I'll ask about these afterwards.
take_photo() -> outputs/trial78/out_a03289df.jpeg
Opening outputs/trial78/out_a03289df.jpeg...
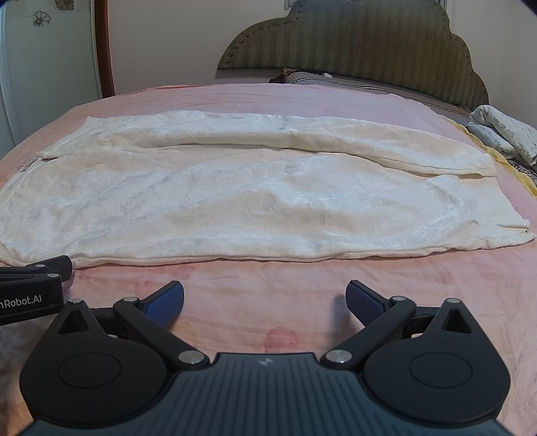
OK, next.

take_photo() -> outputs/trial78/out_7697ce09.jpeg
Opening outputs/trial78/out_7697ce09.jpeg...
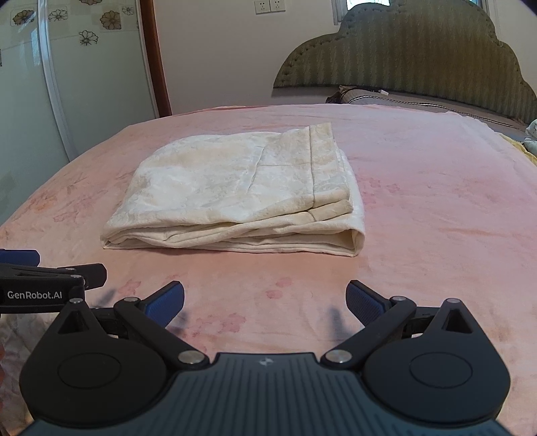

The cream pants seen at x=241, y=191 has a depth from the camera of 10.3 inches.
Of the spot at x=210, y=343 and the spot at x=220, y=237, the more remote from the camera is the spot at x=220, y=237.
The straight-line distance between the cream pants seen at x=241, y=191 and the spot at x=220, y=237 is 2.6 inches.
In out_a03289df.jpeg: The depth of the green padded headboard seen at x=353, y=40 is 43.3 inches.
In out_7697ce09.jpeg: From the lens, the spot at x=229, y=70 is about 51.6 inches away.
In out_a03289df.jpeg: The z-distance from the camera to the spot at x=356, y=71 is 48.7 inches.
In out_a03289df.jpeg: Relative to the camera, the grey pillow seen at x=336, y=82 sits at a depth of 44.4 inches.
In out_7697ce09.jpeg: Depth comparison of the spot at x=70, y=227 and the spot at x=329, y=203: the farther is the spot at x=70, y=227.
